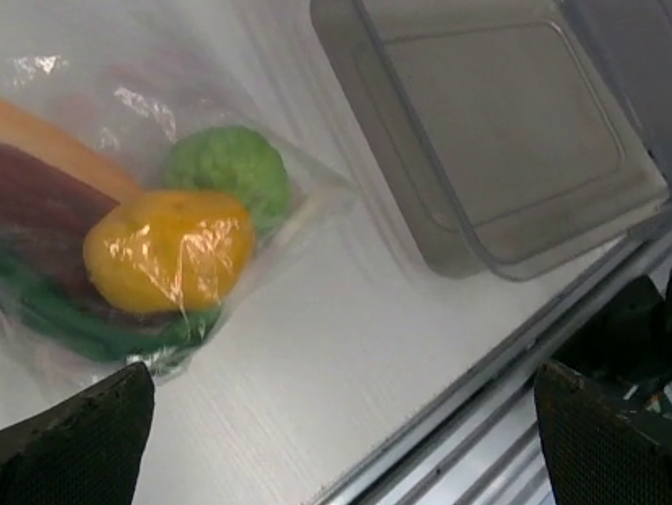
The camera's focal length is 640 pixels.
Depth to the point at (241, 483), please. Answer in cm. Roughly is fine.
About 38cm.
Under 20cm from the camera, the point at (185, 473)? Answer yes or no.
No.
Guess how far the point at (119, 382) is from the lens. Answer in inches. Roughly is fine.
About 5in.
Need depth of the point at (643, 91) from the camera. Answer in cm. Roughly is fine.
About 71cm.
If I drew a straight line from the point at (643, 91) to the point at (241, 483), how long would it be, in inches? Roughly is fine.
About 24in.
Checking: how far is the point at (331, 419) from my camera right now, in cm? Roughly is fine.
About 42cm.
